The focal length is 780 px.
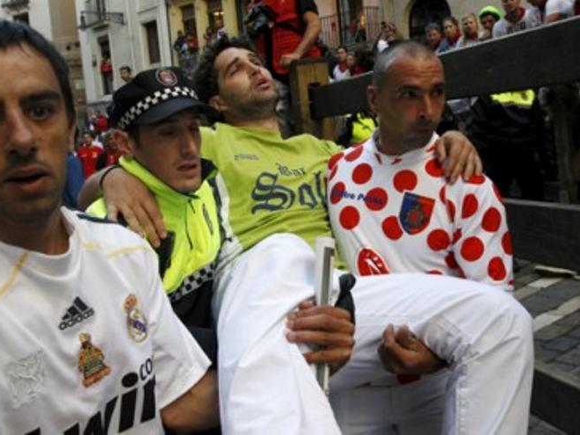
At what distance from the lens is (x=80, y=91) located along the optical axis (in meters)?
40.4

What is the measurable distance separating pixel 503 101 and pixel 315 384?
508 cm

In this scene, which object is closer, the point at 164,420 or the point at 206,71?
the point at 164,420

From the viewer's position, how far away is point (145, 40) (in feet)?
119

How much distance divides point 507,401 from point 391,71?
47.7 inches

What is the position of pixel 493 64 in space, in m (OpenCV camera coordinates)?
(0.76, -0.57, 2.90)

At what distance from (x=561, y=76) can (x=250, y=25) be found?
9.88 feet

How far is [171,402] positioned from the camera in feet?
6.43

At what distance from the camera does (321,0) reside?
27.6 meters

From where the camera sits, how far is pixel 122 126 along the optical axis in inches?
104

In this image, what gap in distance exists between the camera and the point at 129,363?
5.73 ft

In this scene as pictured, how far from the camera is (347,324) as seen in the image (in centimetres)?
208

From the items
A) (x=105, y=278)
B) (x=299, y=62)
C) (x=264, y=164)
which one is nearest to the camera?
(x=105, y=278)

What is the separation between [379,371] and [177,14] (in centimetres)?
3368

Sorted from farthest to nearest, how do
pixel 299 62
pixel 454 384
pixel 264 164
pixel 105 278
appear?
pixel 299 62 > pixel 264 164 > pixel 454 384 > pixel 105 278

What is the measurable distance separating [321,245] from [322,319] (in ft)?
0.62

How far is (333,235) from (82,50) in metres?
40.1

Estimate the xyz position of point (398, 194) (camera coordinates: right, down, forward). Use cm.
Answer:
(37, -8, 267)

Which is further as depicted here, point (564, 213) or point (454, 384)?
point (564, 213)

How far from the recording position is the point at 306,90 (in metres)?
4.59

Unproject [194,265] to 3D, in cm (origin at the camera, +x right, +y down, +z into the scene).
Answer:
(-31, 16, 251)

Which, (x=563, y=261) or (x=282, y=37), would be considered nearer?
(x=563, y=261)

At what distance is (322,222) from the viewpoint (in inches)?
114
